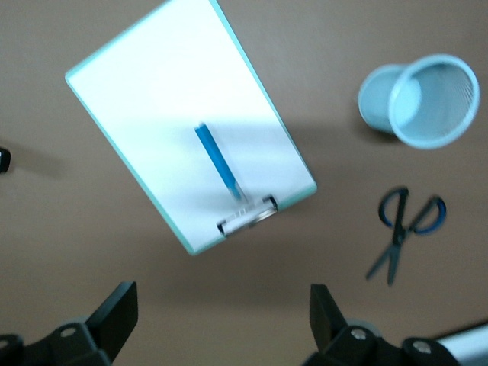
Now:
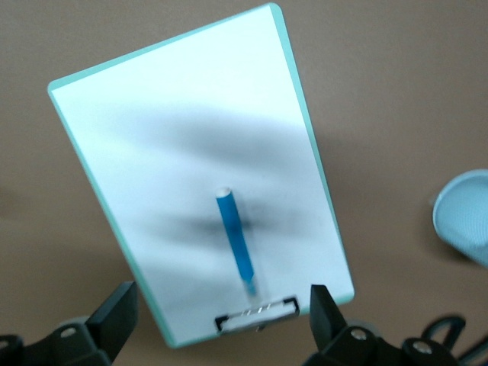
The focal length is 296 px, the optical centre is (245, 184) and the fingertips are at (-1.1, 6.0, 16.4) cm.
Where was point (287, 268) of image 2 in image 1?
[259, 174]
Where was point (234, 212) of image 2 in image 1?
[210, 138]
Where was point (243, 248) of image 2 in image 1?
[224, 164]
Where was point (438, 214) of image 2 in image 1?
[363, 107]
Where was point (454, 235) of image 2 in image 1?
[380, 121]
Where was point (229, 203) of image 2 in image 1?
[205, 132]
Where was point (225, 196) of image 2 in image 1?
[200, 127]
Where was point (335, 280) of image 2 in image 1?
[298, 178]
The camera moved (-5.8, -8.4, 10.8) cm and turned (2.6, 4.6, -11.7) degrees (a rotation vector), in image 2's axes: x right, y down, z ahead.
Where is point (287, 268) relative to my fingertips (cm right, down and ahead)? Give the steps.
Same point in image 1: (259, 174)
Lens distortion: small
Without the rotation = (259, 174) rotated by (-2.6, -4.6, 11.7) degrees = (236, 188)
Parallax in y = 188 − 268 = -80 px
Pixels from centre = 188 − 184 = 4 px
Depth = (focal length × move down − pixels from centre × move ahead) ÷ parallax = (296 × (-8.4) − 4 × 10.8) ÷ (-80) = (-2486.4 − 43.2) ÷ (-80) = -2529.6 ÷ (-80) = 31.6 cm
Right of the camera = (x − centre x) × depth ÷ focal length = (287 − 245) × 31.6 ÷ 296 = 4.5 cm
Down from the camera = (y − centre y) × depth ÷ focal length = (268 − 184) × 31.6 ÷ 296 = 9.0 cm
From the fingertips = (right, down, depth) − fingertips = (4.5, 9.0, 31.6) − (-1.1, 6.0, 16.4) = (5.6, 3.0, 15.2) cm
Between the fingers? no
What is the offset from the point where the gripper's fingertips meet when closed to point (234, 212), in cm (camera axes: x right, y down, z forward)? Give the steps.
Same point in image 1: (210, 138)
Lens distortion: small
Without the rotation = (210, 138) rotated by (-2.6, -4.6, 11.7) degrees = (195, 143)
Parallax in y = 143 − 212 = -69 px
Pixels from centre = 143 − 184 = -41 px
Depth = (focal length × move down − pixels from centre × move ahead) ÷ parallax = (296 × (-8.4) − (-41) × 10.8) ÷ (-69) = (-2486.4 − (-442.8)) ÷ (-69) = -2043.6 ÷ (-69) = 29.6 cm
Right of the camera = (x − centre x) × depth ÷ focal length = (234 − 245) × 29.6 ÷ 296 = -1.1 cm
Down from the camera = (y − centre y) × depth ÷ focal length = (212 − 184) × 29.6 ÷ 296 = 2.8 cm
From the fingertips = (right, down, depth) − fingertips = (-1.1, 2.8, 29.6) − (-1.1, 6.0, 16.4) = (0.0, -3.2, 13.2) cm
Between the fingers? no
